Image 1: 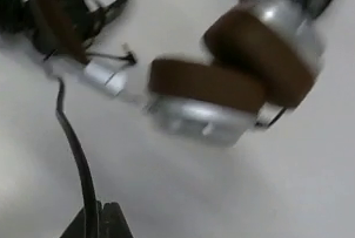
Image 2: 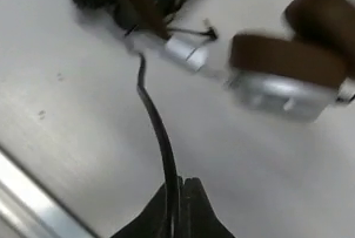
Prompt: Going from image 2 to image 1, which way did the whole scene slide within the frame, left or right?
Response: left

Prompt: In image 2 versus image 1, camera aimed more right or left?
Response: left

